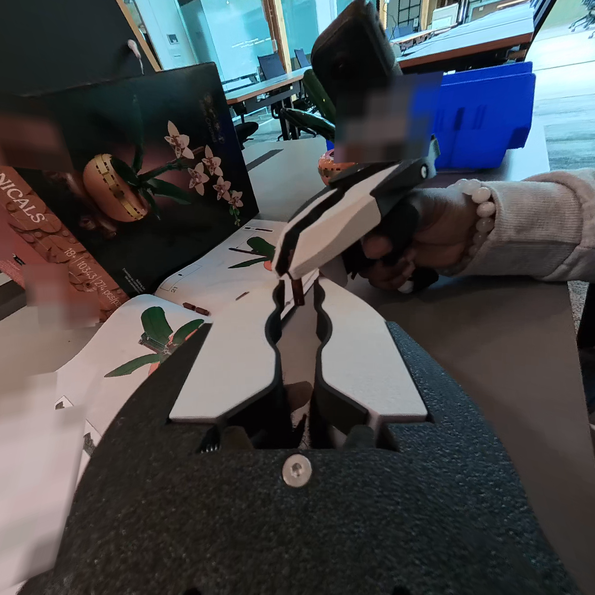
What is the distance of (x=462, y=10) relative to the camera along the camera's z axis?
14.292ft

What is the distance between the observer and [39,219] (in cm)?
20.9

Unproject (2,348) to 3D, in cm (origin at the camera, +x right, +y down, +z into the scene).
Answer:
(-33.5, 5.8, 28.4)

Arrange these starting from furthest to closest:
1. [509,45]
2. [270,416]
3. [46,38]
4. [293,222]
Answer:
[509,45], [46,38], [293,222], [270,416]

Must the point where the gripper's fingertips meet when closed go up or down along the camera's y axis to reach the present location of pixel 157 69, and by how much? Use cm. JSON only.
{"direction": "up", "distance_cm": 31.6}

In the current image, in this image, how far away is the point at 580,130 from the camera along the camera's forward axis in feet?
6.58

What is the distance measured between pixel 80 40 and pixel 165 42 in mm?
5695

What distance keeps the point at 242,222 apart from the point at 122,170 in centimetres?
17.2

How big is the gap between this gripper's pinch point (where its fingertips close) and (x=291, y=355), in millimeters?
80

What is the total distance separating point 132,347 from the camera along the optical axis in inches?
9.54

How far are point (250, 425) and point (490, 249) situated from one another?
0.20m

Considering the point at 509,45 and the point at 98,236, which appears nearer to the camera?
the point at 98,236

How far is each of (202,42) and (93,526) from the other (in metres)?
6.23

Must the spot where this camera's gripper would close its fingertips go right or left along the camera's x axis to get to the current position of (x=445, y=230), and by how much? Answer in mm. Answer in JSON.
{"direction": "right", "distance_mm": 105}

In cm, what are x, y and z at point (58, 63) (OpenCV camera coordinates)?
(-26.7, -26.2, 27.9)

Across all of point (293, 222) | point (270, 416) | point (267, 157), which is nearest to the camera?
point (270, 416)

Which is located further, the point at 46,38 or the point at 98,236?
the point at 46,38

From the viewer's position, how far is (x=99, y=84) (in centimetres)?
21.6

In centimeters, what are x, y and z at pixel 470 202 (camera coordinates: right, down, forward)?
(12.4, -6.8, 17.9)

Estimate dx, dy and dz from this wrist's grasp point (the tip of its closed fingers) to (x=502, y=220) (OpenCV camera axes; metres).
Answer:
(0.142, -0.045, 0.030)

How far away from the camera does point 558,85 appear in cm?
294.9

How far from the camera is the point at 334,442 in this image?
0.15 m

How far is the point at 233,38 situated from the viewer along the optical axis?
423.7cm

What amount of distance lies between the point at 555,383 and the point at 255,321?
185mm

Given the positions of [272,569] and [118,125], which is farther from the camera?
[118,125]

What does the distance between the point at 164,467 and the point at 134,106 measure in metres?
0.32

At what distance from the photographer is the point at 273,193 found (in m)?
0.47
